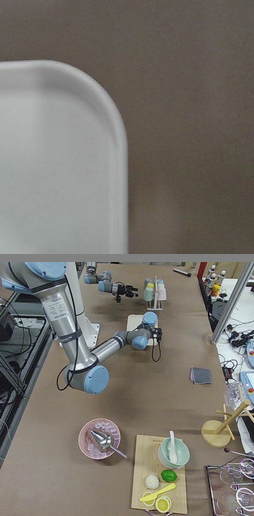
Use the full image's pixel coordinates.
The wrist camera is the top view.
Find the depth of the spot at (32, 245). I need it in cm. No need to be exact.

20 cm.

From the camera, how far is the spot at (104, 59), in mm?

219 mm.

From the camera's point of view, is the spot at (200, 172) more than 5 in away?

Yes.

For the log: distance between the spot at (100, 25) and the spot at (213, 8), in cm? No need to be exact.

6 cm.

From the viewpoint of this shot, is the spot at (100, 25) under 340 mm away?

Yes.

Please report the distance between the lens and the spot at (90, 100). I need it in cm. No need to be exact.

22 cm.

